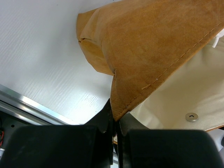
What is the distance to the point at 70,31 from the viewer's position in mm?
306

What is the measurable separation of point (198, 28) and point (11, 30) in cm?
31.9

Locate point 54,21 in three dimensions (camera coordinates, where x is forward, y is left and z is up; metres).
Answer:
(0.289, 0.127, 0.133)

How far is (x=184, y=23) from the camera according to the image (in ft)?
0.315

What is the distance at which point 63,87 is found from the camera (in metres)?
0.328

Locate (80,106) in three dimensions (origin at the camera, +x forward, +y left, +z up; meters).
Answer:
(0.356, 0.085, -0.058)

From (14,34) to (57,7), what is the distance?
4.00 inches

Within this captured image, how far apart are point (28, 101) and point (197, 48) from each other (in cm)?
33.7

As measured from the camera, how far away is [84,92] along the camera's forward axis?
351mm

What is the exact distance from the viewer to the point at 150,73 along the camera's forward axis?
0.295ft

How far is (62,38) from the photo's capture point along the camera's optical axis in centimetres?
30.3

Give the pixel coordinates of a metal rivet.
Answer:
[192,117]

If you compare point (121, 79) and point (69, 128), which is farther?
point (121, 79)

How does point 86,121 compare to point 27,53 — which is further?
point 86,121

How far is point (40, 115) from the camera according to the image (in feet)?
1.066

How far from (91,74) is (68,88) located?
67mm

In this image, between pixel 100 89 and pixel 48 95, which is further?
pixel 100 89

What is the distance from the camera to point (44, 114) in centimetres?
32.9
